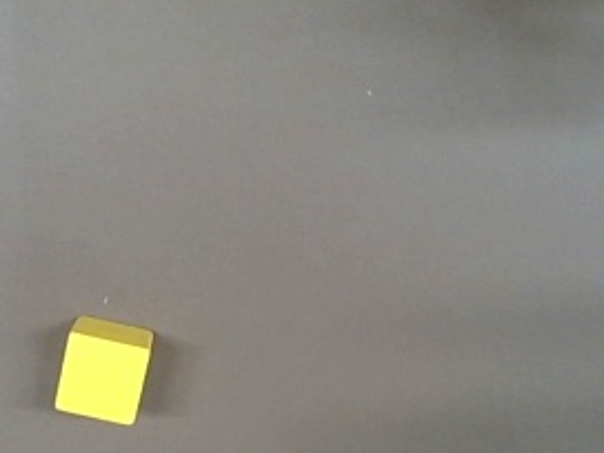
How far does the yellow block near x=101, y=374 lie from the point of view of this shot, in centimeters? 50cm
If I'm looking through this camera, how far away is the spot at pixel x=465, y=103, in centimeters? 55cm
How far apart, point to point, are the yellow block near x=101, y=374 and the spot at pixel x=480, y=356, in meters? 0.24m
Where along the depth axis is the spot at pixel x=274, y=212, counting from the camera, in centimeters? 55cm
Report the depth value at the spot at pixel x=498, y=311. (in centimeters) 57cm
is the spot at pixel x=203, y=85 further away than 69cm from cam no
